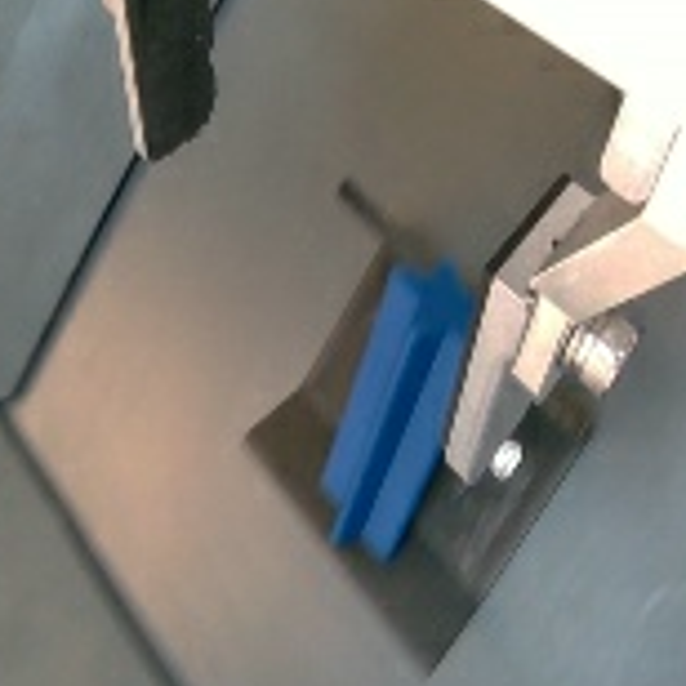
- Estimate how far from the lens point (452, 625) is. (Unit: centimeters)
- 31 centimeters.
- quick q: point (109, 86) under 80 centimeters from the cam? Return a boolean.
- True
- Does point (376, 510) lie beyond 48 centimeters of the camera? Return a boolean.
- False
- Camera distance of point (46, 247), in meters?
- Somewhere near 0.41 meters.
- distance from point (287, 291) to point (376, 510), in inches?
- About 4 inches apart.
